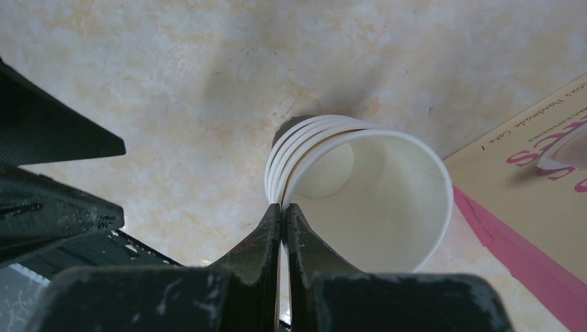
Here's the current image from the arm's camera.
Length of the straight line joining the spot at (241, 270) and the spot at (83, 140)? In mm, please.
185 mm
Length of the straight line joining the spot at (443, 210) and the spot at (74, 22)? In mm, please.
400 mm
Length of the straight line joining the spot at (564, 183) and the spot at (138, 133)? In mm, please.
383 mm
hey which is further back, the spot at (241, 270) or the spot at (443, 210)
the spot at (443, 210)
